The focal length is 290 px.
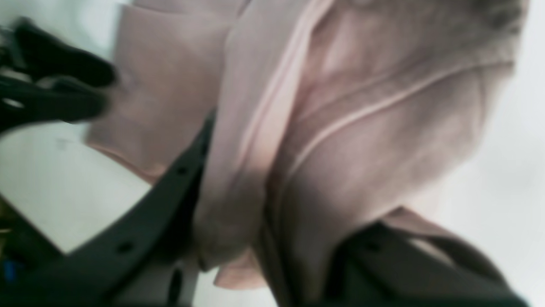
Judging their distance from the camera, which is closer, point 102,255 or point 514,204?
point 102,255

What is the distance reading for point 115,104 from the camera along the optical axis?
29.8cm

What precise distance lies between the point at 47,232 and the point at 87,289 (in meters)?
0.360

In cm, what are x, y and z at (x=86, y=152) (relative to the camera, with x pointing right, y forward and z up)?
(-21.0, 31.1, 0.1)

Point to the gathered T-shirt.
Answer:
(367, 89)

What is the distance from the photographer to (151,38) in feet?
0.949

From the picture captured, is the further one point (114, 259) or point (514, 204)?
point (514, 204)

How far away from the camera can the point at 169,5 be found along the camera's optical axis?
290 mm

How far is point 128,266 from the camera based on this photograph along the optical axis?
51 mm

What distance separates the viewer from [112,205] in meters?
0.295

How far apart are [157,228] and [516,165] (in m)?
0.261

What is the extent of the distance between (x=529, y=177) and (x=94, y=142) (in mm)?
394

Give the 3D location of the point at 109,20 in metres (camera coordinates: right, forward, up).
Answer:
(-0.186, 0.311, 0.152)

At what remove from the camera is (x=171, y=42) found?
0.283 meters

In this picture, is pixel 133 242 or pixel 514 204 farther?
pixel 514 204

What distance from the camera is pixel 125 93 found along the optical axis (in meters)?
0.295

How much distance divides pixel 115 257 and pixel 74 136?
1.097 ft

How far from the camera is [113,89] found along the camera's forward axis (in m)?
0.298
